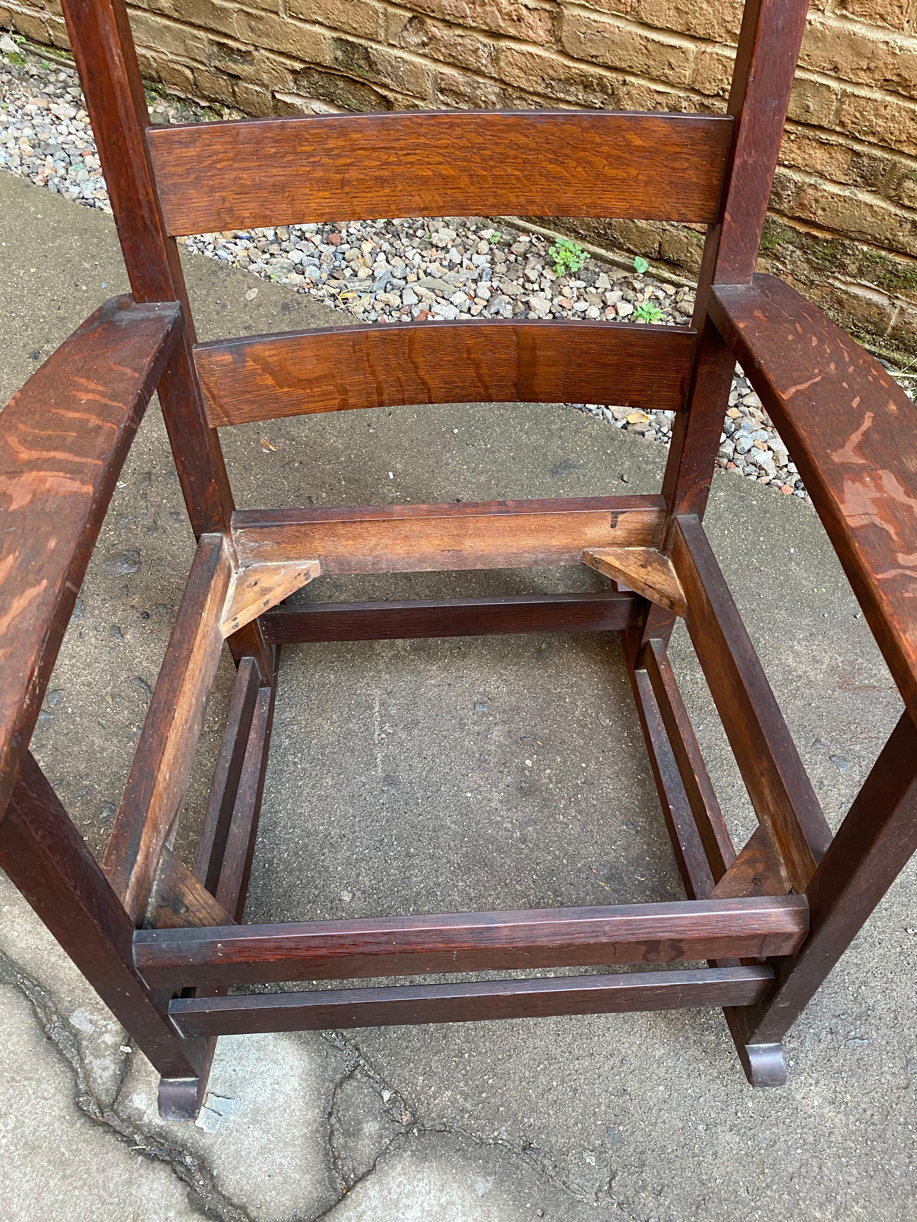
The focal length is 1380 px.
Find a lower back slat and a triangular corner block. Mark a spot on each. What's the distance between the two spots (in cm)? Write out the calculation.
Lower back slat: pixel (444, 367), depth ≈ 124.5 cm
Triangular corner block: pixel (641, 573), depth ≈ 130.2 cm
Gap across the image ≈ 26.1 cm
Depth gap = 130.2 − 124.5 = 5.7 cm
Straight-line distance = √(gap across the image² + depth gap²) = √(26.1² + 5.7²) = 26.7 cm
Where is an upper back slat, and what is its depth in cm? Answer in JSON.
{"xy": [440, 169], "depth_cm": 113.8}
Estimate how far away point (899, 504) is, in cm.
92.9
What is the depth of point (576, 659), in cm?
156.0
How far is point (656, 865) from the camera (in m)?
1.368
